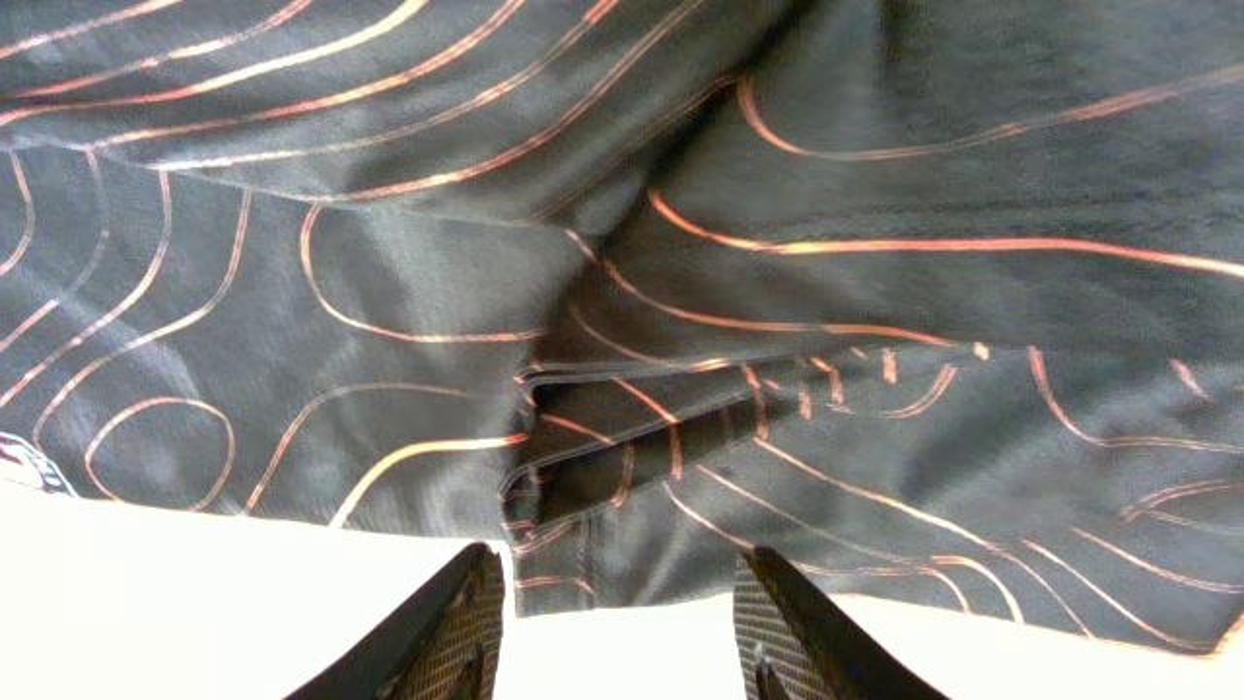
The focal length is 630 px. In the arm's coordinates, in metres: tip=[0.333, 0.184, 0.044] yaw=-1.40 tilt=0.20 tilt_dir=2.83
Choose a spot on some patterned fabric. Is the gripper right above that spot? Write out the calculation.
Patterned fabric: at (657, 282)
Going straight down, the gripper lands at: (637, 386)
Gap right in the picture ~ 0.003 m
Gap up in the picture ~ 0.025 m
Picture right, in the arm's axes = (cos(yaw), sin(yaw)) = (cos(-1.40), sin(-1.40)) = (0.170, -0.985)
Picture up, in the arm's axes = (-sin(yaw), cos(yaw)) = (0.985, 0.170)
Move = gap right * picture right + gap up * picture up = 0.003 * (0.170, -0.985) + 0.025 * (0.985, 0.170) = (0.025, 0.001) m
Target = tip + move = (0.333, 0.184) + (0.025, 0.001) = (0.358, 0.185) m
Distance to move = sqrt(0.025**2 + 0.001**2) = 0.025 m
Lined up (within 0.02 m)? 0.025 >= 0.02, so no
